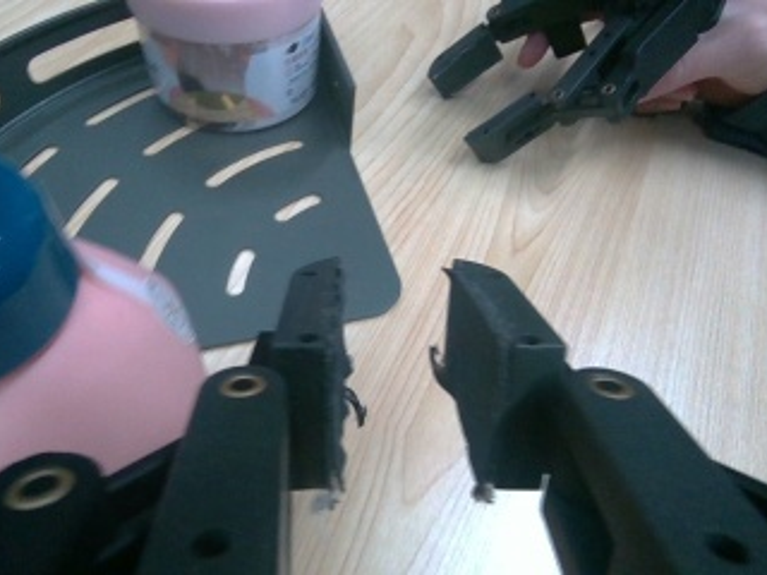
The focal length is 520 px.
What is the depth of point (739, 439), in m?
0.20
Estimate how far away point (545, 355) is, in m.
0.07
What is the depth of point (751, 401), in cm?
21.1
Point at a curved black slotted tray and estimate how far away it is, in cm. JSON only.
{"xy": [34, 125], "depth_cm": 26.8}
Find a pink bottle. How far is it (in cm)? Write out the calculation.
Location: (228, 49)
Opposite edges: (149, 65), (317, 65)
Span in pixels = 317 − 149 = 168 px
Physical span ≈ 8.4 cm
Distance from the camera = focal length × physical span / span in pixels = 520 × 8.4 / 168 = 26.0 cm
